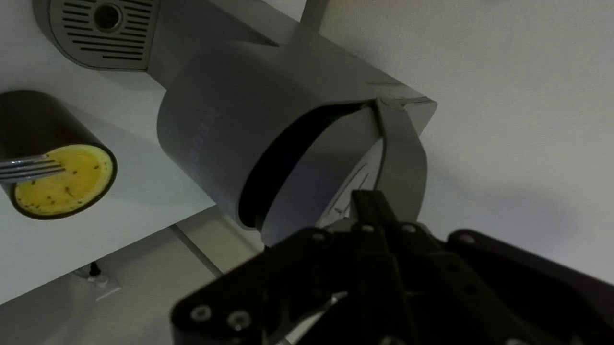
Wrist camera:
I want to know how far the spot at (252, 163) is from the camera. A rough figure will do. Don't use digits. -> twenty-one centimetres
From the camera's point of view, which is nearer: the spot at (534, 221) or the spot at (246, 61)? -> the spot at (246, 61)
Does the gap between the lens and the spot at (457, 150) exceed 100 centimetres? Answer yes or no. -> no
What's the depth of the spot at (210, 151) in this frame? A rough figure will do. Don't use digits. -> twenty-three centimetres
Estimate how far the spot at (246, 61) lies from the spot at (534, 221) in the physical scene. A rough figure will do. Don't use digits. -> sixty-nine centimetres
Need depth of the spot at (174, 249) from the camera. A rough figure will do. Don't use digits. -> one hundred twenty-five centimetres
Is the spot at (512, 140) less than 30 centimetres out from the lens? Answer yes or no. -> no
